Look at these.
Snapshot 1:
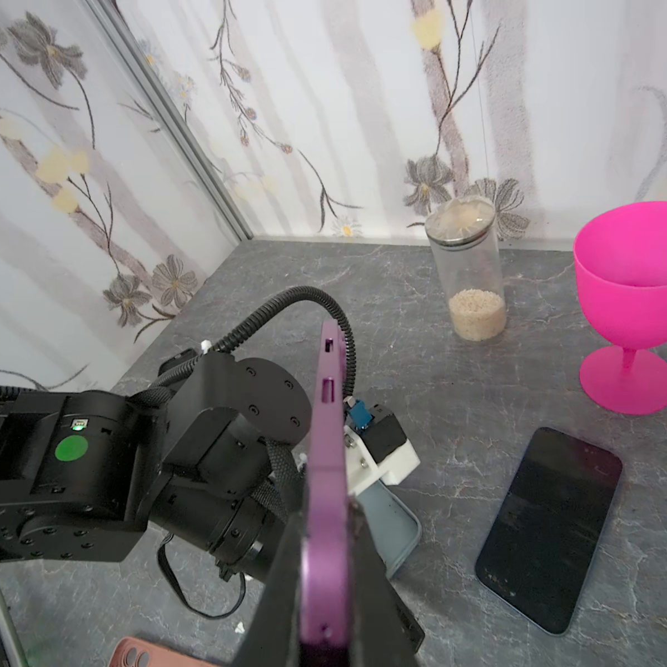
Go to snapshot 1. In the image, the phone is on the right.
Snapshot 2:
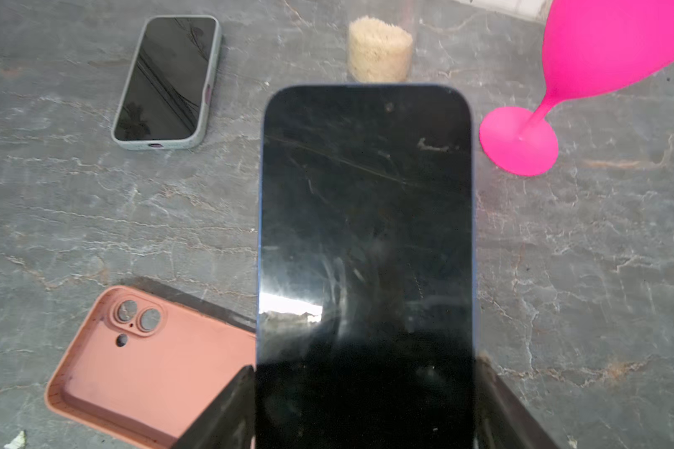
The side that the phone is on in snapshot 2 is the left.
